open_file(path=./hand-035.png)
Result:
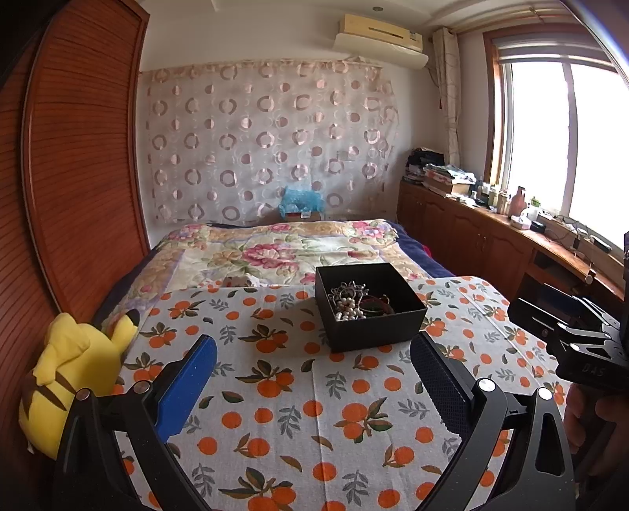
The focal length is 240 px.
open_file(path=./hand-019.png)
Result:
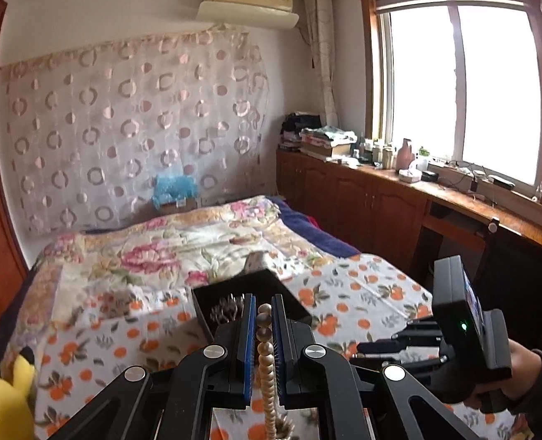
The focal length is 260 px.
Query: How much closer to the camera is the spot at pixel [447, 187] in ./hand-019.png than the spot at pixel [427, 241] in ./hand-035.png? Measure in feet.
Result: 2.0 feet.
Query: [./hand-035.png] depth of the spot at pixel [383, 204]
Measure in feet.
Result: 7.4 feet.
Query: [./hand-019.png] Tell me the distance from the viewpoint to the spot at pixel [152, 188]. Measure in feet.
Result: 6.4 feet.
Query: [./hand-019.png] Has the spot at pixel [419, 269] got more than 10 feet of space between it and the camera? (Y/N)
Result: N.
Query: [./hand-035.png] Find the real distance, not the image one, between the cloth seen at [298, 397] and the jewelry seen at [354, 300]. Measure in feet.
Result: 0.5 feet.
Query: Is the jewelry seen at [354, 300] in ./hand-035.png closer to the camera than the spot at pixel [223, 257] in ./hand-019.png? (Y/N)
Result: Y.
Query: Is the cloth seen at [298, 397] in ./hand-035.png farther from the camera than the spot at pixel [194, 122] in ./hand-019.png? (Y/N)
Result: N.
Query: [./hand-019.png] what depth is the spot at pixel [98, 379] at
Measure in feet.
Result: 0.8 feet.
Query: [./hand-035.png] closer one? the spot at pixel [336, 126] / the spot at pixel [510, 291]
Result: The spot at pixel [510, 291].
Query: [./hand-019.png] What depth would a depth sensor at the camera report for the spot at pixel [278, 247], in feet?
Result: 3.8 feet.
